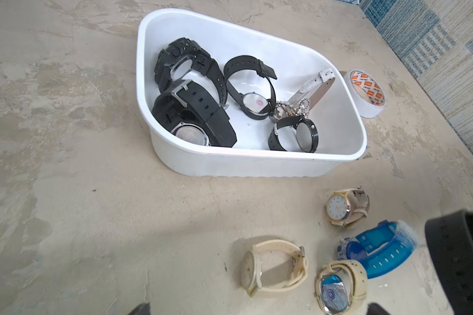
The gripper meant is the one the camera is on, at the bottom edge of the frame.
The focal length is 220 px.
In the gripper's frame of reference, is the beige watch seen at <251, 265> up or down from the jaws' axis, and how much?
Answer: In gripper coordinates, the vertical correction needed to align with the beige watch seen at <251, 265> is 52mm down.
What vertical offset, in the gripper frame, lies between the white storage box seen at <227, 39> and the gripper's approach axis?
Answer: The white storage box seen at <227, 39> is 114mm up.
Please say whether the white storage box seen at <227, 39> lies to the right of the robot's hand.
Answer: No.
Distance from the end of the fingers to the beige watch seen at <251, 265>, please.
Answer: 93mm from the fingertips.
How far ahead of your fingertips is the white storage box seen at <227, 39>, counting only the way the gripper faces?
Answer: It's 241mm.
